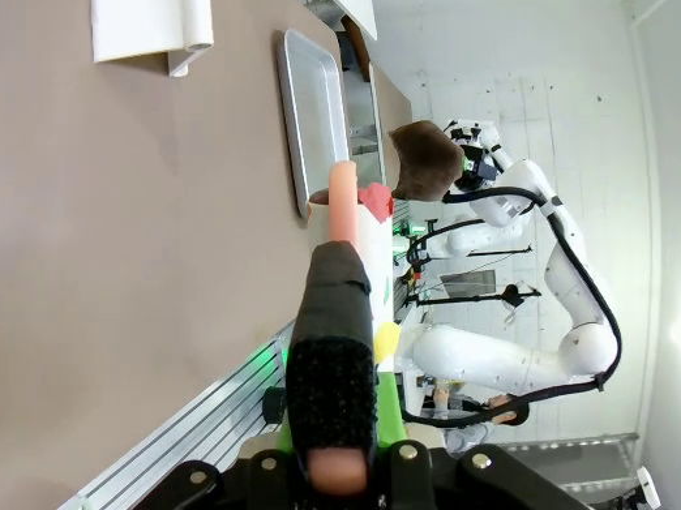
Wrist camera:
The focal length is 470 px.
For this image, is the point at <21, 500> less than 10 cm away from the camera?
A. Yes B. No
B
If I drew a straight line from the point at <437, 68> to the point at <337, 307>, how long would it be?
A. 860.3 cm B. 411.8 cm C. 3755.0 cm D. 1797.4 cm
B
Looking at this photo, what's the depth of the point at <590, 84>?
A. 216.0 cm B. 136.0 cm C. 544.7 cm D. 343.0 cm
D
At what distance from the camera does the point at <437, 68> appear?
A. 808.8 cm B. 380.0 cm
B
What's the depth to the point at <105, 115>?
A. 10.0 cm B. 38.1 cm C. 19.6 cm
B
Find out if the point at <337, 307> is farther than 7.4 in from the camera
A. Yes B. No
B
